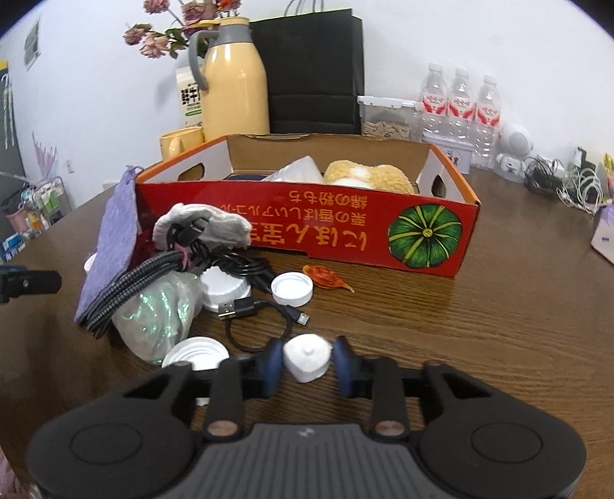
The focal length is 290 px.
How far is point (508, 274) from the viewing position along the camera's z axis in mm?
231

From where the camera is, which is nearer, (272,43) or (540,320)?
(540,320)

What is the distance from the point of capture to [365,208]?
0.206 meters

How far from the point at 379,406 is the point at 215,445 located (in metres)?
0.041

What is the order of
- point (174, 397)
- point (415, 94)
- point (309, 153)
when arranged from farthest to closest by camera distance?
point (415, 94) > point (309, 153) > point (174, 397)

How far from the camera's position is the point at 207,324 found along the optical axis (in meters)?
0.193

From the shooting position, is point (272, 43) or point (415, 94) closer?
point (272, 43)

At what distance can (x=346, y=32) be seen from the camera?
405 mm

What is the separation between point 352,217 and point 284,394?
13.7cm

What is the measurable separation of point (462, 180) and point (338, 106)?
1.334 feet

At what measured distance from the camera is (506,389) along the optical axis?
140mm

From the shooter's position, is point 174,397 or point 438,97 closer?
point 174,397

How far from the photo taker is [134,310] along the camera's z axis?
14.4 cm

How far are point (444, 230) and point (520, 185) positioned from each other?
1.585 ft

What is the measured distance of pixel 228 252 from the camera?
218 mm

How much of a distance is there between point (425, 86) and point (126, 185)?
23.97 inches

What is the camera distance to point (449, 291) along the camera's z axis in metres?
0.214

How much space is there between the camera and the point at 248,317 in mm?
198

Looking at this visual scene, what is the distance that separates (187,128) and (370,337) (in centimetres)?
60.4

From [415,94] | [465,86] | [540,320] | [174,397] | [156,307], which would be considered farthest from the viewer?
[415,94]

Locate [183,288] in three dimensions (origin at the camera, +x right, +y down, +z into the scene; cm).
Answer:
(-7.8, 0.7, 16.6)

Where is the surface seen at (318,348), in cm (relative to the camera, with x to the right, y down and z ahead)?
(0.5, 3.7, 14.5)

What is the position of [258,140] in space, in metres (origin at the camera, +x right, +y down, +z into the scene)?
(-0.078, -0.216, 0.411)
